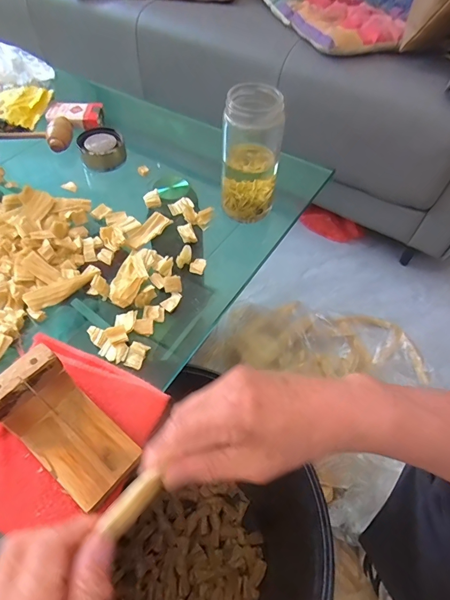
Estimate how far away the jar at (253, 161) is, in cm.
46.8
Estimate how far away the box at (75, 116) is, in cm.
63.3
